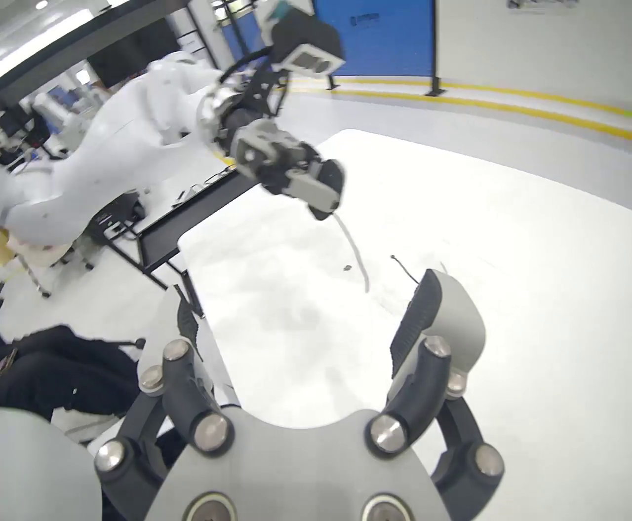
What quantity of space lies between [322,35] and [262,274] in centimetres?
34.3

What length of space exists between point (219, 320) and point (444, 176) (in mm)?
498

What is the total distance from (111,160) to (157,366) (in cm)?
31.5

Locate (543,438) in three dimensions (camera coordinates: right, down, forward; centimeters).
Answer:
(22.1, 16.0, 19.8)

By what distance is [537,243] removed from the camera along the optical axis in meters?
0.313

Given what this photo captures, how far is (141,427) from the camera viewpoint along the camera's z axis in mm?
72

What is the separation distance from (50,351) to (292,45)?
1.003 metres

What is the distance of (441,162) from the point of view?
486mm

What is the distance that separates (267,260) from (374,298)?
0.214 meters

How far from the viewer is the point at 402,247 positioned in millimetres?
380

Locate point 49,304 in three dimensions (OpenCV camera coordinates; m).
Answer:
(-1.981, 0.319, 1.801)

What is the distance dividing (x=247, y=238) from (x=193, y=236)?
16.8cm

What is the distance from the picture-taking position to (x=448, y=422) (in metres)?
0.076

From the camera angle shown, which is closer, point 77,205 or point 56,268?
point 77,205

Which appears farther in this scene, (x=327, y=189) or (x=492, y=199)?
(x=492, y=199)

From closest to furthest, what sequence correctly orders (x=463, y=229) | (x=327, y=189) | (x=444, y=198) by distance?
(x=327, y=189) → (x=463, y=229) → (x=444, y=198)

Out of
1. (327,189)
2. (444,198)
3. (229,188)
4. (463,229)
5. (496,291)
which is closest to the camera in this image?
(327,189)

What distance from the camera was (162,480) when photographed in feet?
0.209

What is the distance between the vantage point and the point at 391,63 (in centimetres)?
220.3

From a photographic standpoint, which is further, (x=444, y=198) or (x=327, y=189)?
(x=444, y=198)

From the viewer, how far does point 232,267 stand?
1.562 feet

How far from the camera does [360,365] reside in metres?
0.291

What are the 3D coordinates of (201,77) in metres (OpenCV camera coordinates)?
(-0.123, -0.223, 0.276)
